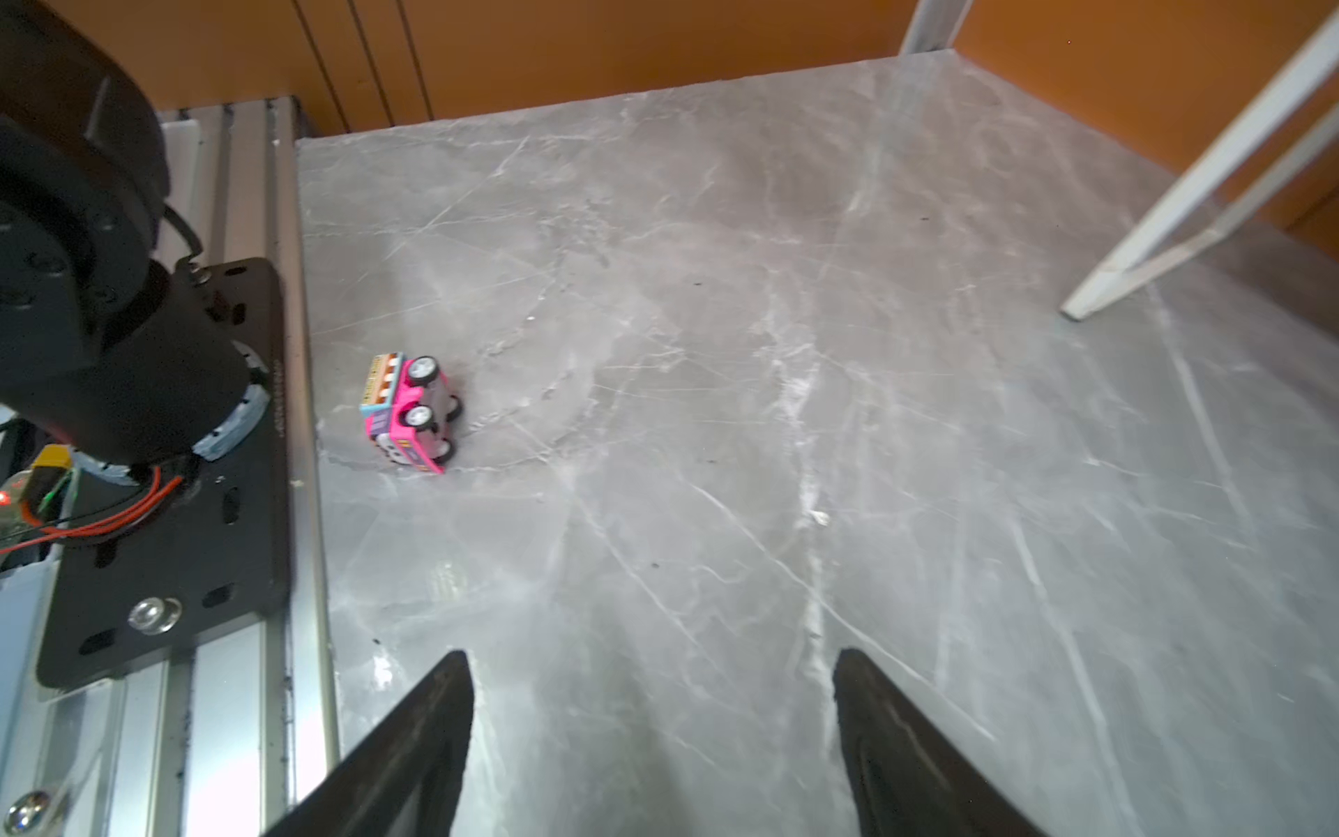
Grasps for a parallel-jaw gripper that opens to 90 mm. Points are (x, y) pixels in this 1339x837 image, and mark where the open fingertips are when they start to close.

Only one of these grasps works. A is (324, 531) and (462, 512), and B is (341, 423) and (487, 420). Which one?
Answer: B

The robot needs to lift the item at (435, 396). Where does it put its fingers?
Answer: [[352, 426], [473, 418]]

